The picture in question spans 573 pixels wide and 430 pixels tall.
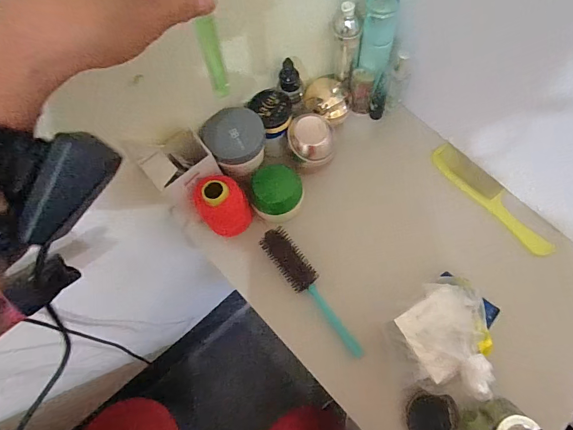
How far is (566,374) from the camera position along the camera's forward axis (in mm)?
414

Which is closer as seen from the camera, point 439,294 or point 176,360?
point 439,294

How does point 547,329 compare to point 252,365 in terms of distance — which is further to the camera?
point 252,365

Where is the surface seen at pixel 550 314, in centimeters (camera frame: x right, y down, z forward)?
(35.7, 13.4, 44.0)

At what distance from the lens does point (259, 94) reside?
481mm

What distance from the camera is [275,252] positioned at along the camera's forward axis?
1.554 ft

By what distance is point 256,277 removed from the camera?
479 mm

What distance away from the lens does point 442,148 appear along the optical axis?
0.533 m

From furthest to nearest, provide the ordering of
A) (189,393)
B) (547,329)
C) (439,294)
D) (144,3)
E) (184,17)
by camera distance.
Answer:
(189,393)
(547,329)
(439,294)
(184,17)
(144,3)

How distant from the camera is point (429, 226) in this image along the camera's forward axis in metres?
0.498

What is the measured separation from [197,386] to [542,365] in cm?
95.5

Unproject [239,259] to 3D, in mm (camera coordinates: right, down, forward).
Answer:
(-60, 60, 488)

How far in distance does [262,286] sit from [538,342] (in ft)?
1.224

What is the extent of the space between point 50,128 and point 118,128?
5.9cm

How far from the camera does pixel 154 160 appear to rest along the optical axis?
431 millimetres

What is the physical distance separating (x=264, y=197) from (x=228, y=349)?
0.835 metres

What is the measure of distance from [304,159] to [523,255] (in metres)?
0.336

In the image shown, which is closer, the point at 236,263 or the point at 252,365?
the point at 236,263

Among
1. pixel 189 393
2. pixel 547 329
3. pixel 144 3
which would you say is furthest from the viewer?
pixel 189 393

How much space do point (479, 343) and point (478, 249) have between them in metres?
0.159

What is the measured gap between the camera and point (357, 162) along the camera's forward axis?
0.544 meters

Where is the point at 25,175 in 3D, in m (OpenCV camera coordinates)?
(-0.140, -0.021, 0.210)

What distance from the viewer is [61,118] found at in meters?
0.346
